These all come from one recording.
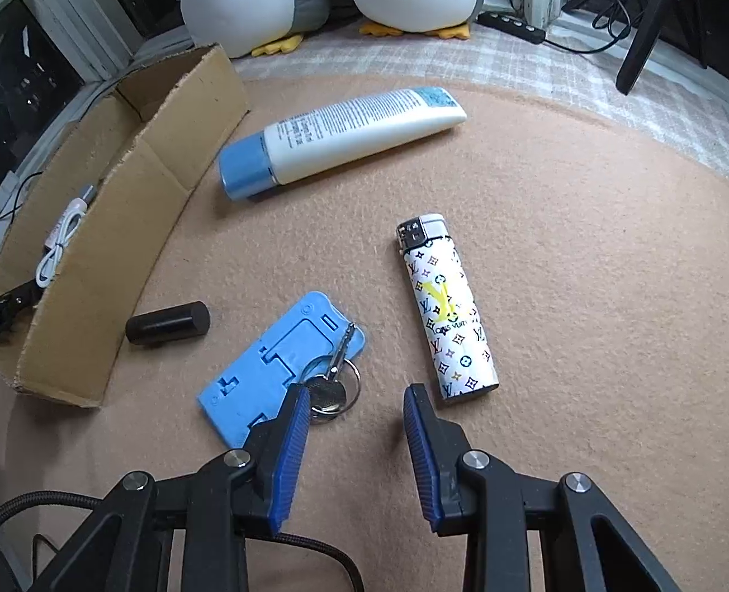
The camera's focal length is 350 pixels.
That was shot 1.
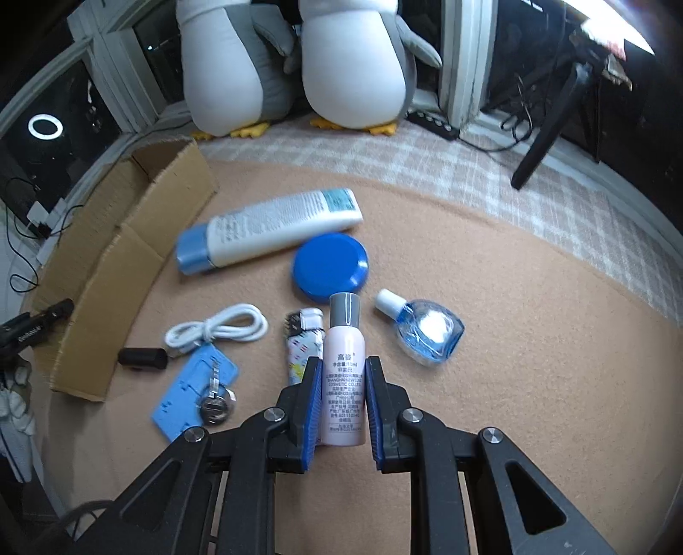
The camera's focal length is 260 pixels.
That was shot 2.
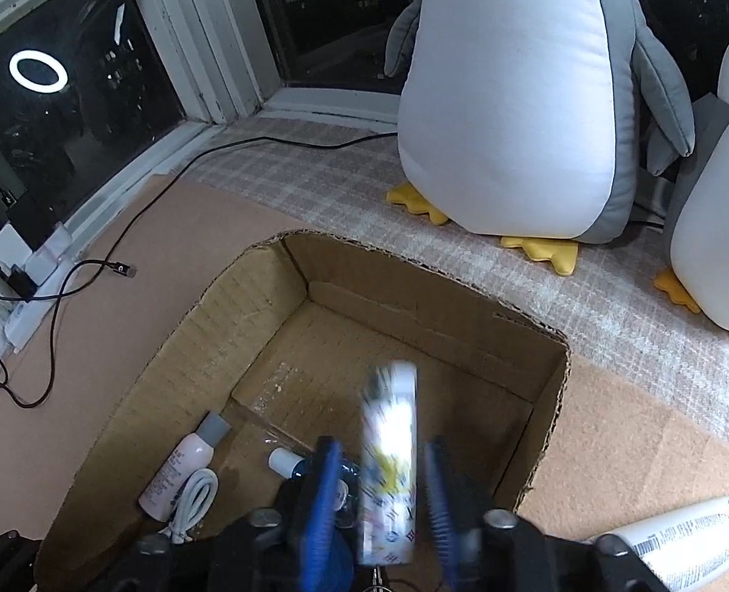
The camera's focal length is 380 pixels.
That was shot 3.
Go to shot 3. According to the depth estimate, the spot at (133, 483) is 16.0 cm from the camera.
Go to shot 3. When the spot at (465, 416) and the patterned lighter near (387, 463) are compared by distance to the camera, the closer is the patterned lighter near (387, 463).
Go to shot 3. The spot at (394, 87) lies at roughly 38.8 cm from the camera.
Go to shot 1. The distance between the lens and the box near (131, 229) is 16.0 cm.
